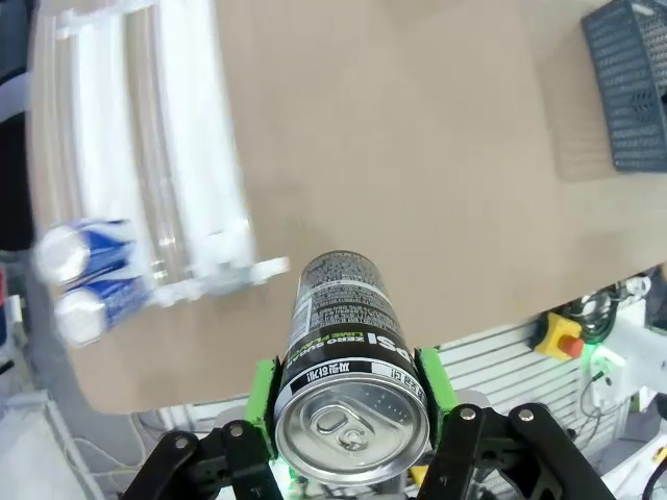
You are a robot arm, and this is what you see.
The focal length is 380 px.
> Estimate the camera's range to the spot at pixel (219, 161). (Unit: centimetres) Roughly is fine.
That's 39 cm.
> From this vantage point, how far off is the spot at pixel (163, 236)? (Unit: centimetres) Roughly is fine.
It's roughly 39 cm from the lens.
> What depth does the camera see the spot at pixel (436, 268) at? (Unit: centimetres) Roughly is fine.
46 cm from the camera.
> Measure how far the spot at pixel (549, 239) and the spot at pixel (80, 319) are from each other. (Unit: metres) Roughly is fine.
0.57 m
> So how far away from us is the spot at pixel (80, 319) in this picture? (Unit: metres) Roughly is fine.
Roughly 0.26 m from the viewpoint.
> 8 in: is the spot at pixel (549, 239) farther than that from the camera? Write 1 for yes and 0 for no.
1
